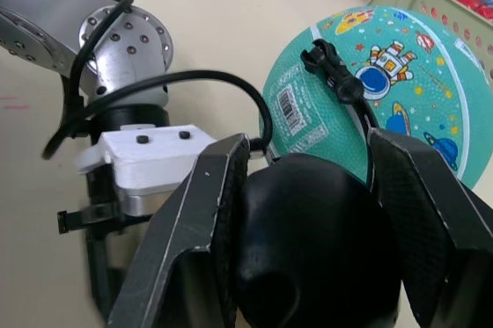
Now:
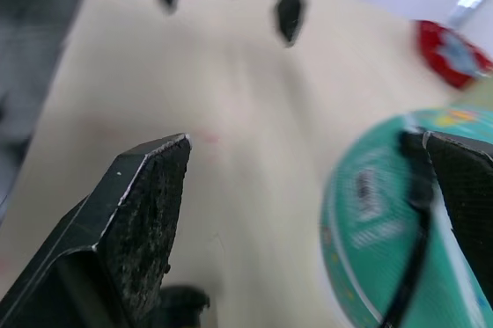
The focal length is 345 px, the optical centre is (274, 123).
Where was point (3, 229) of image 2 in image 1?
out of view
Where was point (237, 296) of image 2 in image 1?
hidden
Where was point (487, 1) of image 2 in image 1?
out of view
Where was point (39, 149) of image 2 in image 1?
out of view
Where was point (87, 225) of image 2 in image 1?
on the gripper
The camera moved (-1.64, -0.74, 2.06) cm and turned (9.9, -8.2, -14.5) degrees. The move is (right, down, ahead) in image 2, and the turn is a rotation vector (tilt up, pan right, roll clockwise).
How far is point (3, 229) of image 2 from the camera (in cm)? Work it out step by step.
Same point in image 1: out of view, so can't triangulate
Depth by eye ≈ 19.8 cm
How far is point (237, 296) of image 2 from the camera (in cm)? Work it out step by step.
Same point in image 1: hidden, so can't triangulate
Depth by eye ≈ 22.4 cm
